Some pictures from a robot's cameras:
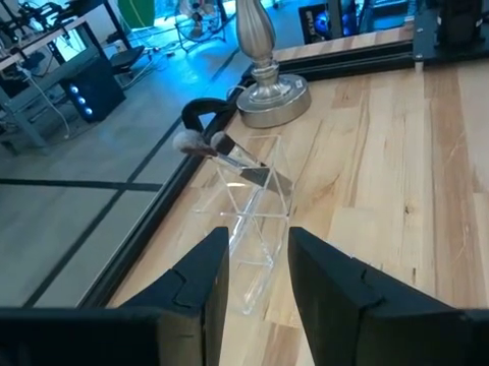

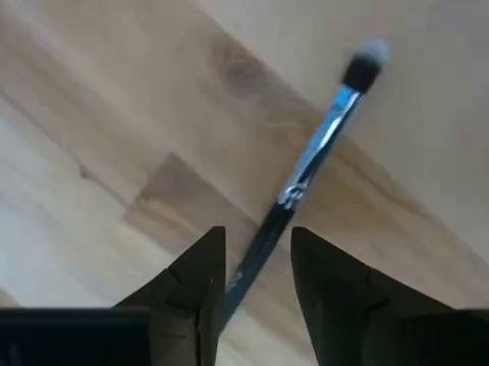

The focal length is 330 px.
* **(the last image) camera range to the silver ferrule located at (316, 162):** 0.11 m.
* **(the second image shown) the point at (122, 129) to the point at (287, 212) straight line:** 0.07 m.
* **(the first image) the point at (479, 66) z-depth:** 0.51 m.
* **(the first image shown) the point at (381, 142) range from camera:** 0.45 m.
